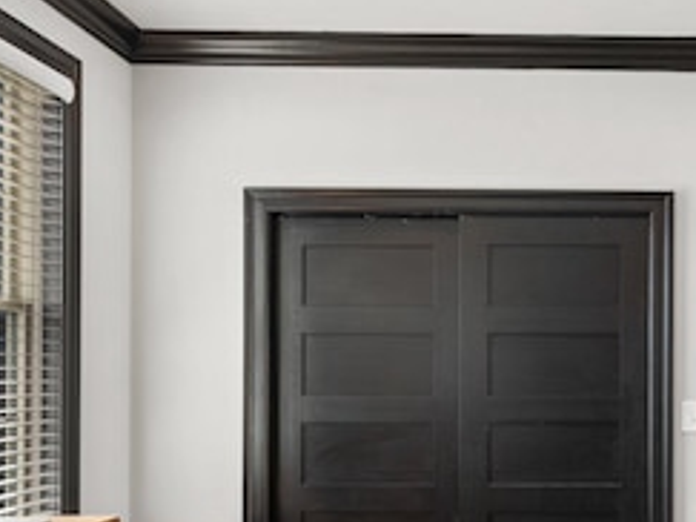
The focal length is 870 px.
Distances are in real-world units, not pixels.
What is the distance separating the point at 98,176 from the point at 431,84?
3.90ft

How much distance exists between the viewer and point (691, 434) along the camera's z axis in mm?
2993

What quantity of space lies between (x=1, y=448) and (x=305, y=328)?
1042 mm

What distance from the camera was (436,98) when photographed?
332 cm

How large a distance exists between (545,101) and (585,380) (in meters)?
1.04

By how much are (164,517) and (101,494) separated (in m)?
0.28

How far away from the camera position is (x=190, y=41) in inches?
138

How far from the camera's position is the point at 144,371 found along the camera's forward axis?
11.4 feet

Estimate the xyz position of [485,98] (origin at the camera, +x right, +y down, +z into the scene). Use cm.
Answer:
(52, -59, 328)

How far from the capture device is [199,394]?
3404 mm

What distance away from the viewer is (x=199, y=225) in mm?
3474

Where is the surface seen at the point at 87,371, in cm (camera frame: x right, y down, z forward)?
(-83, 39, 318)

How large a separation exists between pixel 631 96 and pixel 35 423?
2300 millimetres

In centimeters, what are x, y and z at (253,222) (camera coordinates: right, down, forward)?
(-31, -13, 342)

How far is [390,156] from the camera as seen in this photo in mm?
3342

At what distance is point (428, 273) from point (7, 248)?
1330 mm

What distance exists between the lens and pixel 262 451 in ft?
10.9

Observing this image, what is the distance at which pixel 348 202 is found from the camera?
3.34 meters
